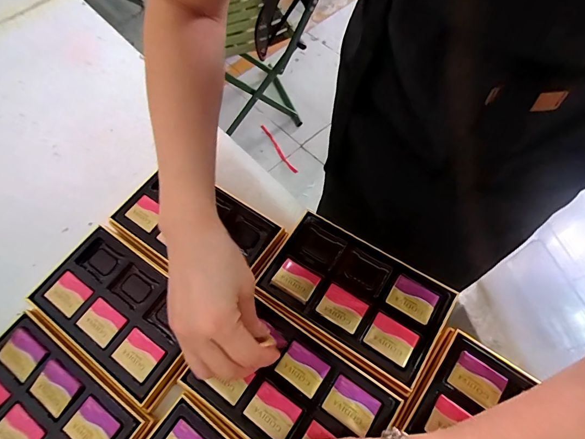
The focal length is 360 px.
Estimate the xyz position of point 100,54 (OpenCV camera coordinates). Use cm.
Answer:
(-29.3, -25.1, 53.7)

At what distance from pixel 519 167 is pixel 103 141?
50.0 cm

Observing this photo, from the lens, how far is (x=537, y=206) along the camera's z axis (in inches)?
18.18

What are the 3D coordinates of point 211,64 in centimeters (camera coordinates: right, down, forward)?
(-7.0, -13.2, 30.9)

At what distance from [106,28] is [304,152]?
0.901m

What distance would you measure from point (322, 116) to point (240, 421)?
1.296 m

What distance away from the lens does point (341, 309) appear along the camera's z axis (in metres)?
0.338

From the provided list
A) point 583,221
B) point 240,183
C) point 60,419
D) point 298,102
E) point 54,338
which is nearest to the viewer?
point 60,419

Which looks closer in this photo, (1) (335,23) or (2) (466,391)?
(2) (466,391)

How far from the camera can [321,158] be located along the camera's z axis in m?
1.377

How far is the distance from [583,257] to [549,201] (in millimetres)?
211

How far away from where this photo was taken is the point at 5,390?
306 mm

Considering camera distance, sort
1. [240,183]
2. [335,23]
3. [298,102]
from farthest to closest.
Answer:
[335,23] → [298,102] → [240,183]

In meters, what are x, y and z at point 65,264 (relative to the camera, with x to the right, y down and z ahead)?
(-0.232, 0.045, 0.354)

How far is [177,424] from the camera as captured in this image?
29.1 cm

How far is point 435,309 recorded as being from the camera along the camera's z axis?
340mm

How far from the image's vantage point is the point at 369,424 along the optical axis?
29.4cm

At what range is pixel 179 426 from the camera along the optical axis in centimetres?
29.0

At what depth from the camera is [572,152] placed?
0.408 meters

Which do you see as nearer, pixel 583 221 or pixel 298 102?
pixel 583 221

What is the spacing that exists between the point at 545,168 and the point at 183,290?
40.6 cm

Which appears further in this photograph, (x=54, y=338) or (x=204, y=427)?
(x=54, y=338)

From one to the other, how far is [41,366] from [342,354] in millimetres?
270
